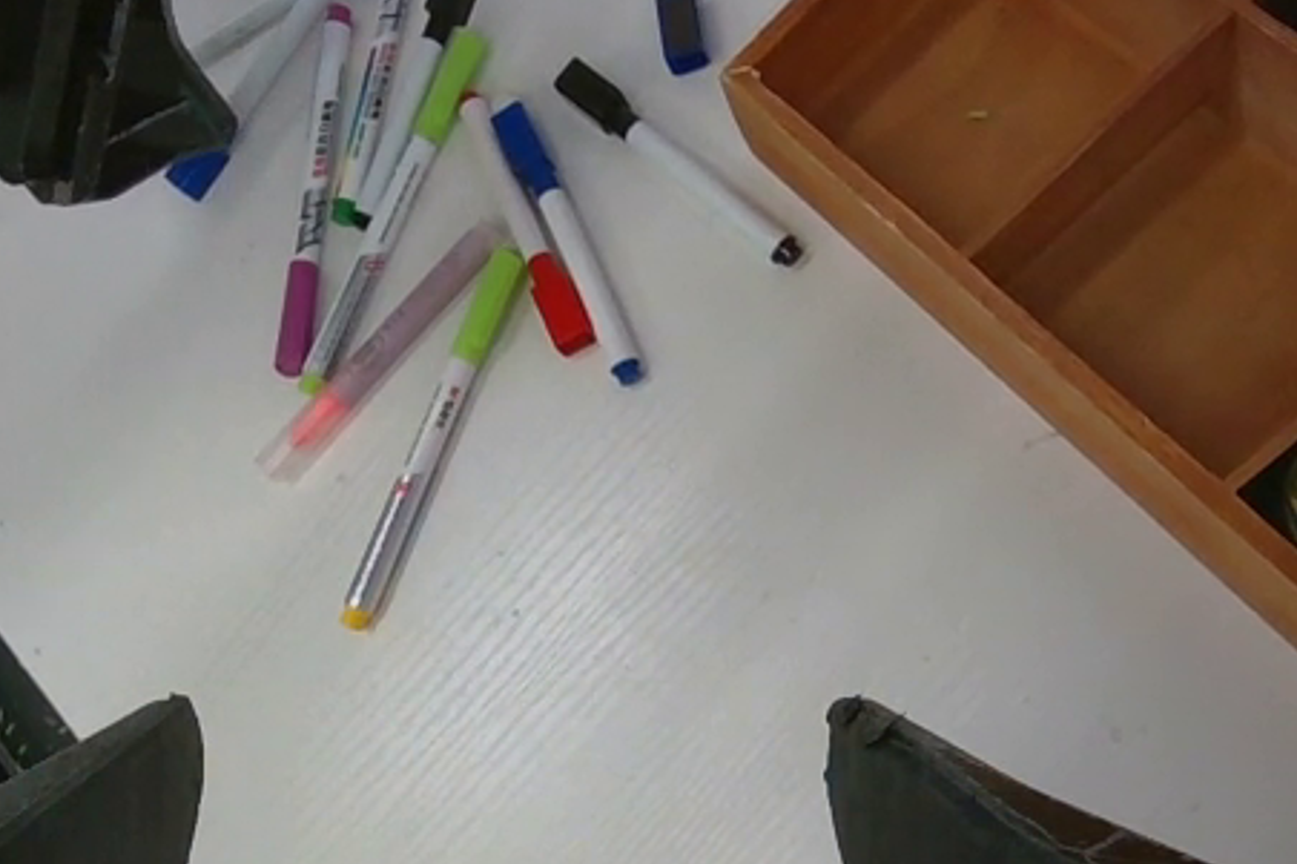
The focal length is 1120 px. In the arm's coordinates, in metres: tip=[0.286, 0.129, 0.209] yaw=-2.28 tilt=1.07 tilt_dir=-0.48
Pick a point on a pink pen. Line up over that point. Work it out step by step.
Pink pen: at (328, 101)
Where the gripper would land: (772, 729)
Offset right in the image ≈ -0.152 m
Offset up in the image ≈ 0.229 m
Image right, in the arm's axes = (cos(yaw), sin(yaw)) = (cos(-2.28), sin(-2.28)) = (-0.651, -0.759)
Image up, in the arm's axes = (-sin(yaw), cos(yaw)) = (0.759, -0.651)
Move = offset right × image right + offset up × image up = -0.152 × (-0.651, -0.759) + 0.229 × (0.759, -0.651) = (0.273, -0.034) m
Goal = tip + move = (0.286, 0.129) + (0.273, -0.034) = (0.559, 0.095) m
Distance to move = √(0.273² + (-0.034)²) = 0.275 m
Lined up to begin with (within 0.02 m)? 0.275 ≥ 0.02, so no
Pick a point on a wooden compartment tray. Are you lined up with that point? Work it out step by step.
Wooden compartment tray: at (1048, 101)
Where the gripper would land: (772, 729)
Offset right in the image ≈ 0.086 m
Offset up in the image ≈ 0.176 m
Image right, in the arm's axes = (cos(yaw), sin(yaw)) = (cos(-2.28), sin(-2.28)) = (-0.651, -0.759)
Image up, in the arm's axes = (-sin(yaw), cos(yaw)) = (0.759, -0.651)
Move = offset right × image right + offset up × image up = 0.086 × (-0.651, -0.759) + 0.176 × (0.759, -0.651) = (0.078, -0.180) m
Goal = tip + move = (0.286, 0.129) + (0.078, -0.180) = (0.364, -0.051) m
Distance to move = √(0.078² + (-0.180)²) = 0.196 m
Lined up (within 0.02 m)? 0.196 ≥ 0.02, so no
